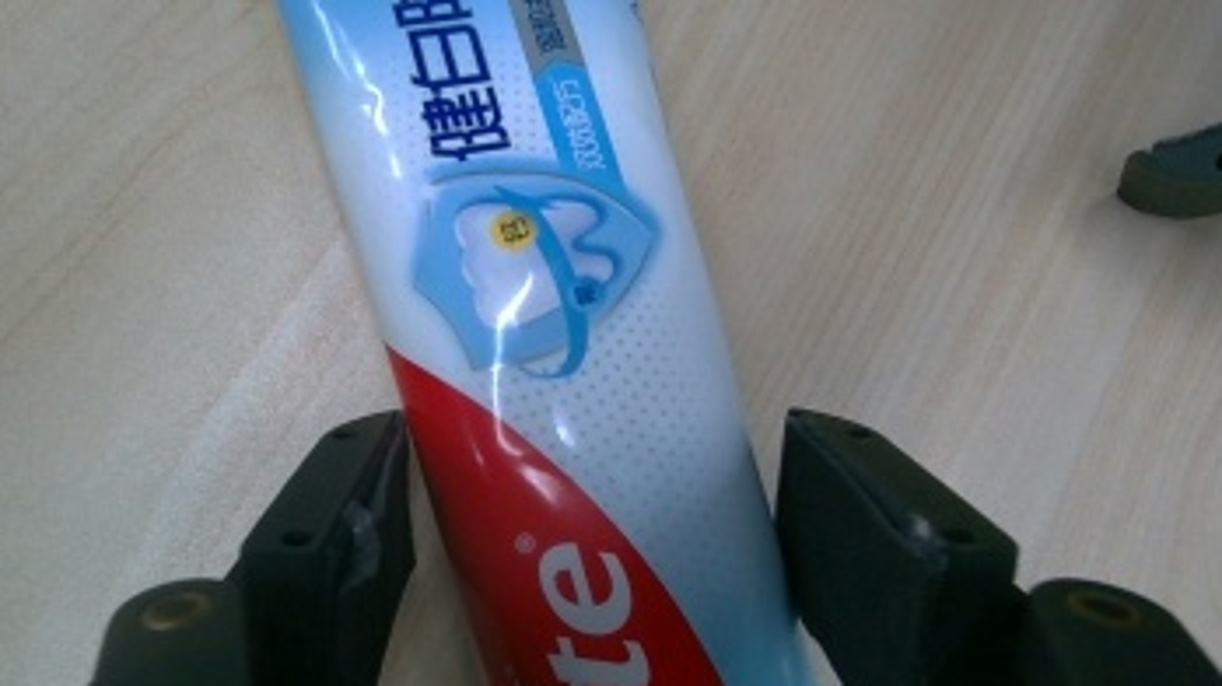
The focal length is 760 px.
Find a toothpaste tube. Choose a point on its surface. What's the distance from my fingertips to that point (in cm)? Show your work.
Where the fingertips would meet: pixel (586, 470), depth ≈ 11.4 cm
Toothpaste tube: pixel (481, 96), depth ≈ 10.0 cm
Forward = object depth − fingertip depth = 10.0 − 11.4 = -1.4 cm
Right of the fingertips ≈ -1.5 cm
Down from the fingertips ≈ -5.0 cm
Distance = √(forward² + right² + down²) = √((-1.4)² + (-1.5)² + (-5.0)²) = 5.4 cm
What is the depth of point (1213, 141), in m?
0.116
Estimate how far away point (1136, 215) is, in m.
0.138
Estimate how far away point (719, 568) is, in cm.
8.0
